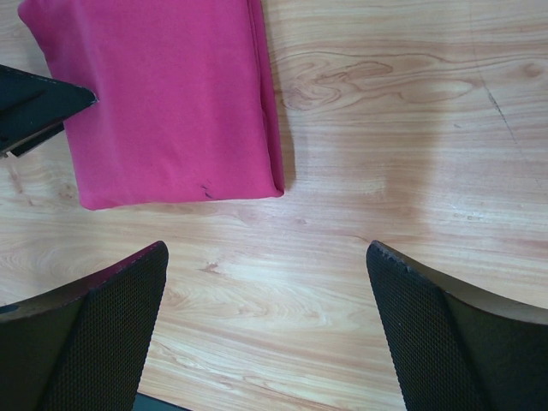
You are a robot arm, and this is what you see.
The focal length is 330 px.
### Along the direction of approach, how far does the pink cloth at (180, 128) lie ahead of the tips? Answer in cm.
14.3

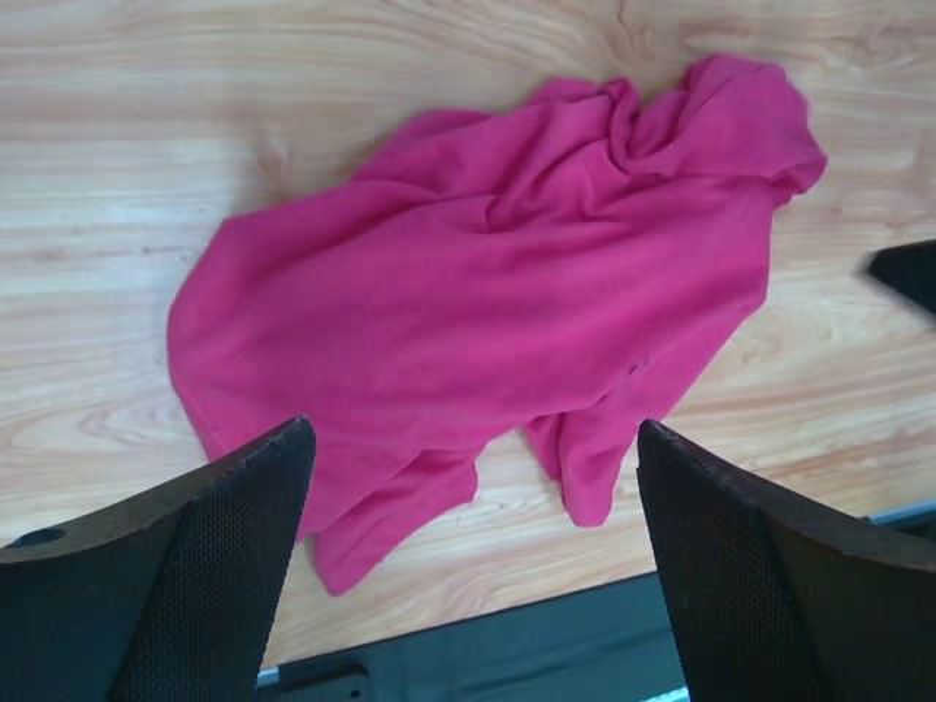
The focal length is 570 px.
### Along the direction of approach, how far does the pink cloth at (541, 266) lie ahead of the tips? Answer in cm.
13.8

